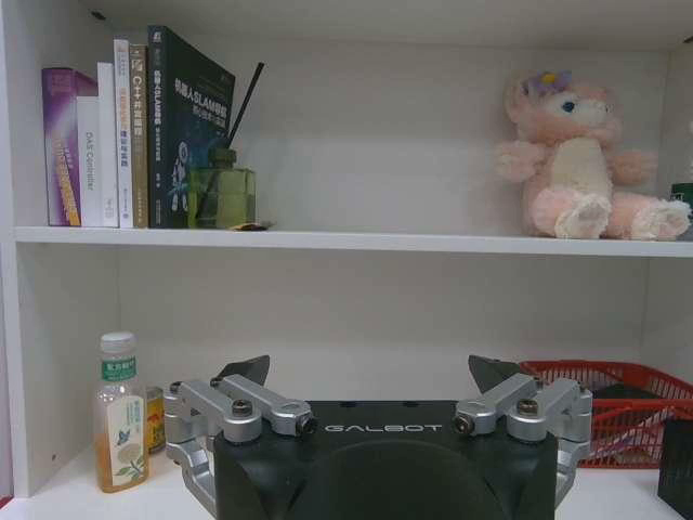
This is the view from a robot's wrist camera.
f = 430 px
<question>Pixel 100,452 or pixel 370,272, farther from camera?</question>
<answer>pixel 370,272</answer>
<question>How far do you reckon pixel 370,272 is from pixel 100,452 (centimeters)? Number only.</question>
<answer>48.0</answer>
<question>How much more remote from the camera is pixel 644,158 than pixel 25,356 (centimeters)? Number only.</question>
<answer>12.0</answer>
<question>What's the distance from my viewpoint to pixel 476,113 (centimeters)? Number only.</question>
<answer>73.9</answer>
